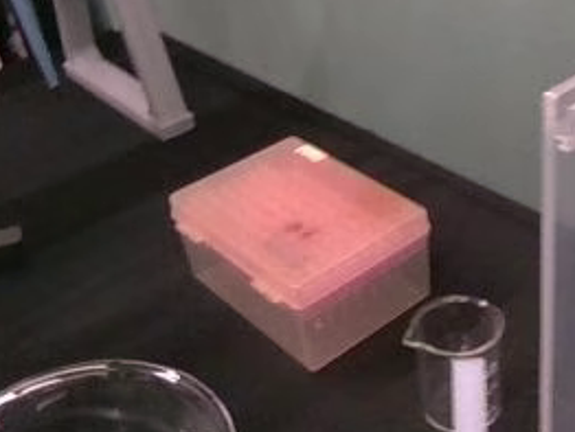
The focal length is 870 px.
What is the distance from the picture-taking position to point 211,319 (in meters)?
0.471

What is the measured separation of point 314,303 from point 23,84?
0.450 metres

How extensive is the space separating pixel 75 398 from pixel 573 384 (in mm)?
165

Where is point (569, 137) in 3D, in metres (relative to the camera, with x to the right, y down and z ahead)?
(0.079, -0.022, 0.234)

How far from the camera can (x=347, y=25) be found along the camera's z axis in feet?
3.428

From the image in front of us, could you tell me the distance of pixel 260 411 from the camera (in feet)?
1.347

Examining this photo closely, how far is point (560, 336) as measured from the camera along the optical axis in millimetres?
280

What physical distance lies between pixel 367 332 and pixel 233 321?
0.073m

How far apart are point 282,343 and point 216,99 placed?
0.958ft

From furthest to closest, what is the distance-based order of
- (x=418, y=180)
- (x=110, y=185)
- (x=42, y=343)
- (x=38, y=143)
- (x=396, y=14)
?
(x=396, y=14) > (x=38, y=143) > (x=110, y=185) > (x=418, y=180) > (x=42, y=343)

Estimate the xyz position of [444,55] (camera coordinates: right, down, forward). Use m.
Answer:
(0.169, -0.174, 0.921)

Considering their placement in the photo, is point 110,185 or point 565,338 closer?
point 565,338

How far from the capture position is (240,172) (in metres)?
0.485

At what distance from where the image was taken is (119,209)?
0.572m

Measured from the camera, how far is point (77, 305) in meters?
0.500

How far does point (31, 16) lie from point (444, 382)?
1.181 ft

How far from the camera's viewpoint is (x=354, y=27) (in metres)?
1.038

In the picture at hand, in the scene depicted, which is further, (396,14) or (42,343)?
(396,14)

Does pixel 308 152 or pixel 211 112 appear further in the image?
pixel 211 112

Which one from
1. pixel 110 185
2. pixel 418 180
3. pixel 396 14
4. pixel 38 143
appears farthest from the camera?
pixel 396 14

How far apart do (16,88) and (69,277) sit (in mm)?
285

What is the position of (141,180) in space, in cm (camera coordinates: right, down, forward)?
(-9.4, -2.4, 59.9)

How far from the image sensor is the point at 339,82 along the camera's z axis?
1120mm
